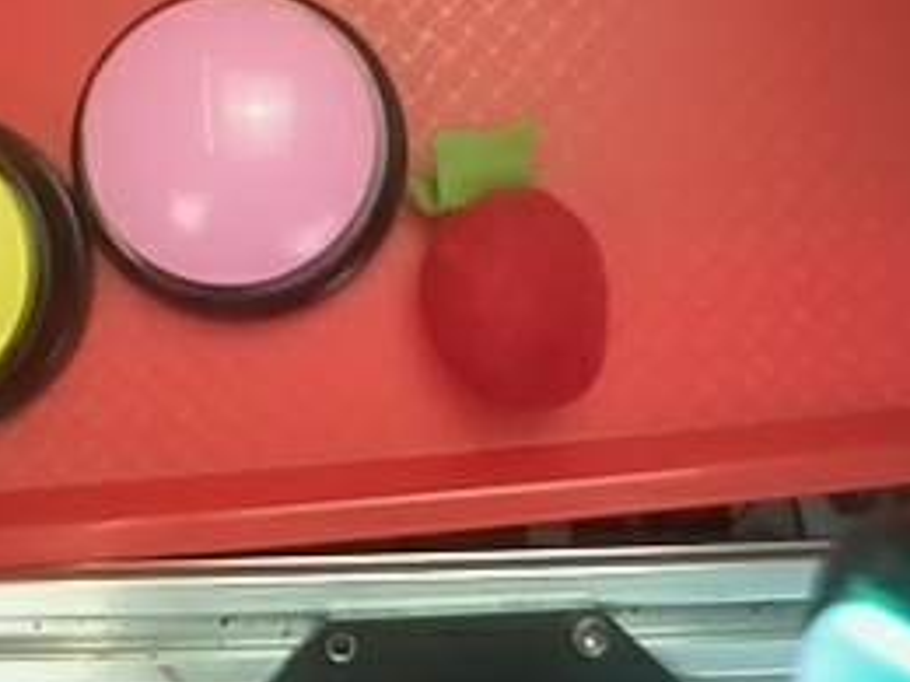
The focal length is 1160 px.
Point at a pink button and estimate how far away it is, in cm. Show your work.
Position in the image: (236, 145)
Endpoints: (75, 150), (404, 150)
Size in pixels = 404 - 75 = 329 px
Real size ≈ 8.1 cm
Depth = focal length · real size / size in pixels = 1160 · 8.1 / 329 = 28.6 cm
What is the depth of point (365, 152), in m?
0.29
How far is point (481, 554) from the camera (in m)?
0.29
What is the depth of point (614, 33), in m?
0.31
